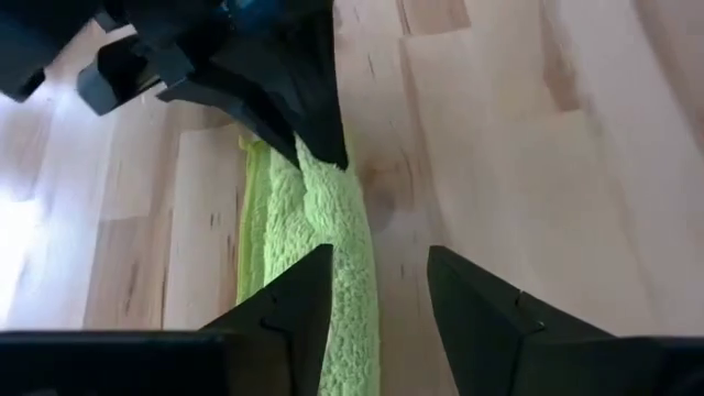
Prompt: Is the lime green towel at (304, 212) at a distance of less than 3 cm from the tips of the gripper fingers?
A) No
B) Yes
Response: A

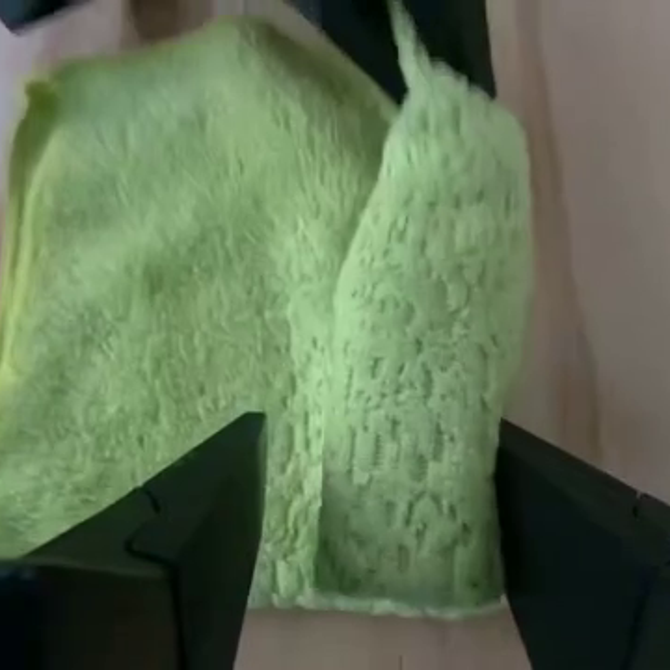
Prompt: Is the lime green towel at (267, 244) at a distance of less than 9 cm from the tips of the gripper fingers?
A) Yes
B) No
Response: A

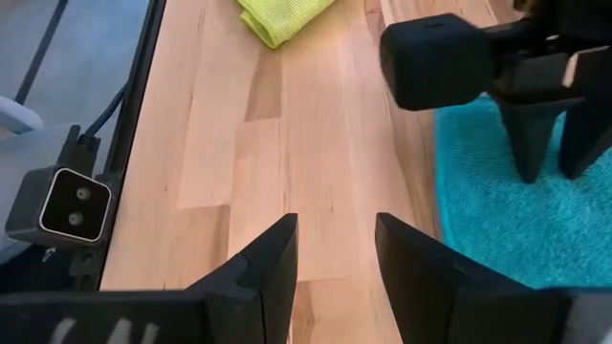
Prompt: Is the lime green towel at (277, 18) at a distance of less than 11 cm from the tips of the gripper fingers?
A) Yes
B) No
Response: B

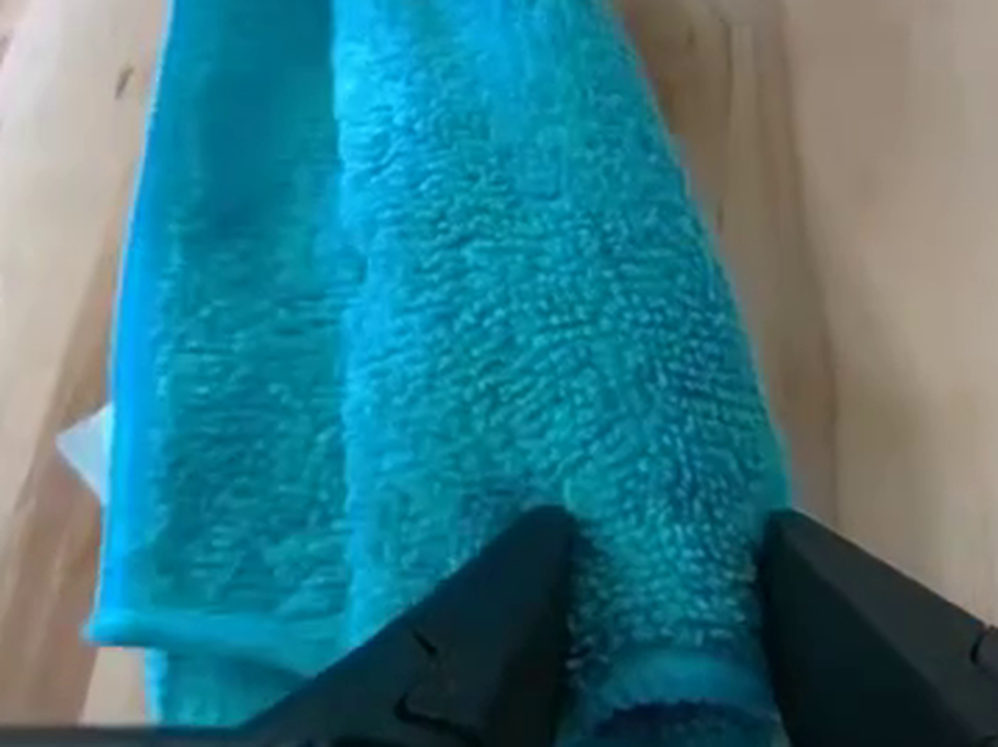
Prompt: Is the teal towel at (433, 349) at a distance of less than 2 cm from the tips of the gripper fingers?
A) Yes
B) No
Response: B

